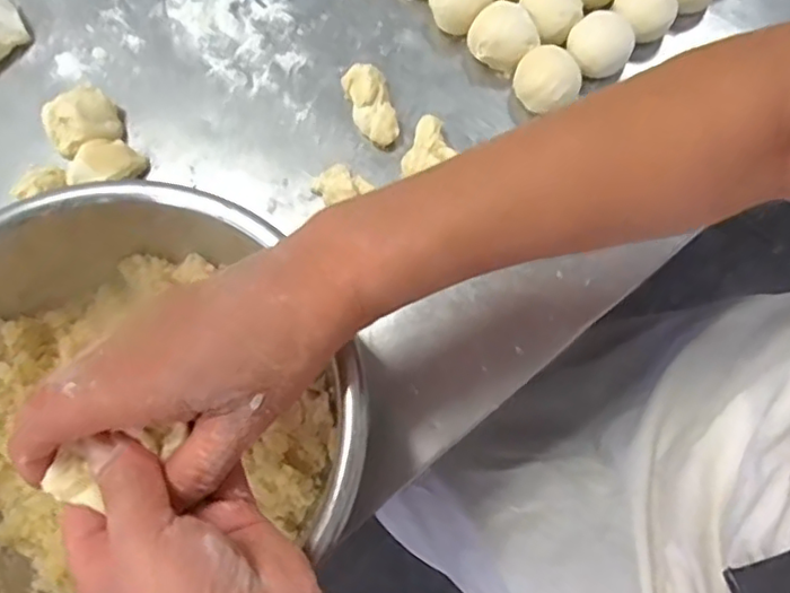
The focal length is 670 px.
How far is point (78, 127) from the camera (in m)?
0.45
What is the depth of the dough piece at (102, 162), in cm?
46.0
